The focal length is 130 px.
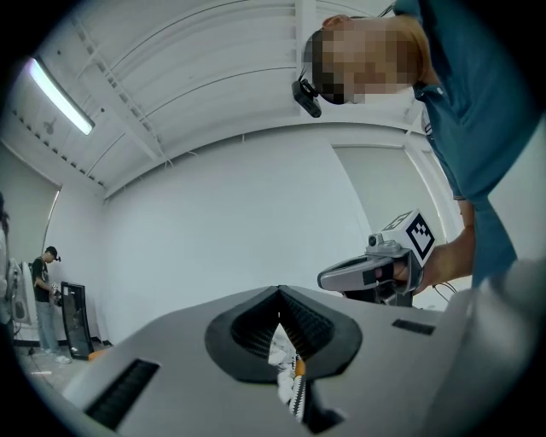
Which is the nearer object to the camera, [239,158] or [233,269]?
[233,269]

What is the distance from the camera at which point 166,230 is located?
3.806 feet

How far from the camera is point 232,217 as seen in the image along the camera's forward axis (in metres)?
1.114

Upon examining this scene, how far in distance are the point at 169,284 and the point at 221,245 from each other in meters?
0.717

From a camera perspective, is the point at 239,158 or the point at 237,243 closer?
the point at 237,243

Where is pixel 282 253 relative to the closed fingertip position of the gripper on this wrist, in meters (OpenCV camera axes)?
(0.061, 0.201, 0.864)

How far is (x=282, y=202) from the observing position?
1113mm

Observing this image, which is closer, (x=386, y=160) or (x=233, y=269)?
(x=233, y=269)

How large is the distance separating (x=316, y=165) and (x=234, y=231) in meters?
1.035

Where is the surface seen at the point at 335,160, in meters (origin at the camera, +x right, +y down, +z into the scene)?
(0.666, -0.651, 1.238)

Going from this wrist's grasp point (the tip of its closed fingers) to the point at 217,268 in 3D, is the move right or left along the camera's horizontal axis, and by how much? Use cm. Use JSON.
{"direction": "left", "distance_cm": 48.1}

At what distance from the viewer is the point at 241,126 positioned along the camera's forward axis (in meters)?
1.310

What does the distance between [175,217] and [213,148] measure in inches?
37.78

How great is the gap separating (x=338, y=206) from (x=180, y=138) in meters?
2.049

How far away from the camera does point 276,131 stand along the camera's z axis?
1.425 meters

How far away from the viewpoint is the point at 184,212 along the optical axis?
47.08 inches

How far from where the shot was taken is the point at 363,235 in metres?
0.957

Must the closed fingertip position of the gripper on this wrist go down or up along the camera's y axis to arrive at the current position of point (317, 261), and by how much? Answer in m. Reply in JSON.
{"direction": "down", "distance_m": 0.262}

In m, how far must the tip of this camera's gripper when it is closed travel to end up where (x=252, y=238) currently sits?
0.948

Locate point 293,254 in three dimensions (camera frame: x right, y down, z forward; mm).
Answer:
(153, 265, 962)

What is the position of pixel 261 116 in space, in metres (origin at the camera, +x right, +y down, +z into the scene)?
(-0.149, -1.249, 1.297)

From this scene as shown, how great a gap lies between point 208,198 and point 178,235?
0.486 meters

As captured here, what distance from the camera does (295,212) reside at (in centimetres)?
107.5

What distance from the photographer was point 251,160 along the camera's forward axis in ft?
4.282

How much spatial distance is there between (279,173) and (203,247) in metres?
0.990
